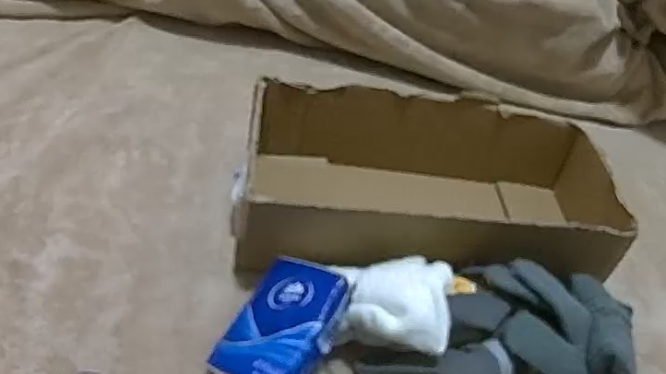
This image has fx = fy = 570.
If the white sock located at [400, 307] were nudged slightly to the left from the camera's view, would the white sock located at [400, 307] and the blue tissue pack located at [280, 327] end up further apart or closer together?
closer together

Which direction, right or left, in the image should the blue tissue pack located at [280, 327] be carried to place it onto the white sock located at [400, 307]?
right

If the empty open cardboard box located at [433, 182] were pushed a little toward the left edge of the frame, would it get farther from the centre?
no

